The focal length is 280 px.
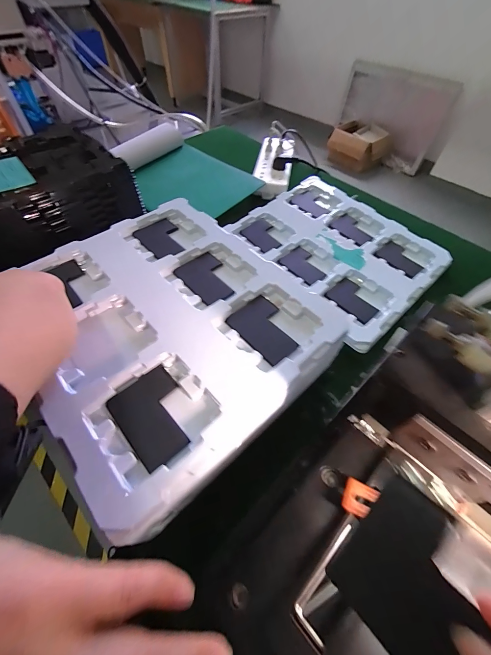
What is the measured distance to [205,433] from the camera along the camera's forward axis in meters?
0.224

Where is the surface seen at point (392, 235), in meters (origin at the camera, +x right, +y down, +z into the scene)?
(0.271, -0.170, 0.510)

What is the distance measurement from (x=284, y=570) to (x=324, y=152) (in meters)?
2.931

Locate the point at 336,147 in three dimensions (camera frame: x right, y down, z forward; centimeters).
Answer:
(77.0, -152.1, 234.3)

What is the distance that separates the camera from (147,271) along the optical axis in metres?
0.331

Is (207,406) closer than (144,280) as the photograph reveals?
Yes

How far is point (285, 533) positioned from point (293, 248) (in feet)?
1.354

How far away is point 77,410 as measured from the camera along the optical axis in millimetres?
233

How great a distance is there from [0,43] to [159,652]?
95.2 centimetres

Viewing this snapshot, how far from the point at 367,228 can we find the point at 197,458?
50.6cm

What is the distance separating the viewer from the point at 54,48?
623mm

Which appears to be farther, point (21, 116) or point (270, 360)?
point (21, 116)

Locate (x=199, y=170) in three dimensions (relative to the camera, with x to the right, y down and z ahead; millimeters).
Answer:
(-102, -348, 614)

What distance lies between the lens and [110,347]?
279 millimetres

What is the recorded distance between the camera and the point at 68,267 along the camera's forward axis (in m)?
0.339

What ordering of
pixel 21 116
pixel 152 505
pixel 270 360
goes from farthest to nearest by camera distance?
pixel 21 116, pixel 270 360, pixel 152 505

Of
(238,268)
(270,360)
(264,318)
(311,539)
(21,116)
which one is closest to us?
(311,539)

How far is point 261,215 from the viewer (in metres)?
0.526

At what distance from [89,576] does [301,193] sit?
0.629m

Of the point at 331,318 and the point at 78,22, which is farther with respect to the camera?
the point at 78,22

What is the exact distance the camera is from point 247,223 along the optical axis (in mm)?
518

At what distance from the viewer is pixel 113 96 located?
40.84 inches

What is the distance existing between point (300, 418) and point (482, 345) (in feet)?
0.708
